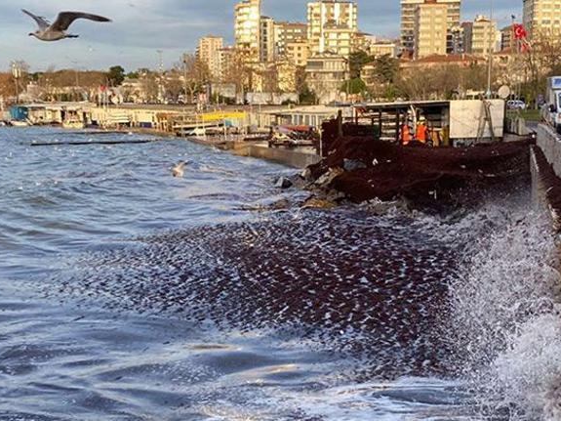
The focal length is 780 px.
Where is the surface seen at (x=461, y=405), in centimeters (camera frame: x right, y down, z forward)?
(190, 204, 810)

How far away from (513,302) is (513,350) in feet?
7.30

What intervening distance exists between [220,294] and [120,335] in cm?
277

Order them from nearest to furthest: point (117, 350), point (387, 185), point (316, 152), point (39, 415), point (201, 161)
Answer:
point (39, 415) < point (117, 350) < point (387, 185) < point (316, 152) < point (201, 161)

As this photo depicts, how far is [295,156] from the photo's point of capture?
55.9 metres

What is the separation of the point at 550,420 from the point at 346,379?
2.86 meters

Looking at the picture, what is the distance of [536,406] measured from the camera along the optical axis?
7.44 m

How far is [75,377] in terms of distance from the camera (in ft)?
32.9

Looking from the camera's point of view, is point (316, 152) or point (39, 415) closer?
point (39, 415)

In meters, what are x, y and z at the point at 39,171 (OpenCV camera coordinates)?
(-17.39, -2.82, 56.16)

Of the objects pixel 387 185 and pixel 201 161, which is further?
pixel 201 161

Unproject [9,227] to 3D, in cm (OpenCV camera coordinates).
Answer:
(-922, 56, 2646)

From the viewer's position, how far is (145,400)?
9.04 meters

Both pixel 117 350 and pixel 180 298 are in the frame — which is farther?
pixel 180 298

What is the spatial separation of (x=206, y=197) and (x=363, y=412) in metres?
27.1

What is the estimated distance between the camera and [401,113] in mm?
44491

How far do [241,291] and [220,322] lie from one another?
84.4 inches

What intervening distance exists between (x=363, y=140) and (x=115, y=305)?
777 inches

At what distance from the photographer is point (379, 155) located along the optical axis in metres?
30.1

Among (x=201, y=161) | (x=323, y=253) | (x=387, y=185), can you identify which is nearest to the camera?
(x=323, y=253)

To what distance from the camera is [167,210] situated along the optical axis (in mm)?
30690

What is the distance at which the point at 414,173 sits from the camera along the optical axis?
26.4 metres

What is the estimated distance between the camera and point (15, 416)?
870 cm
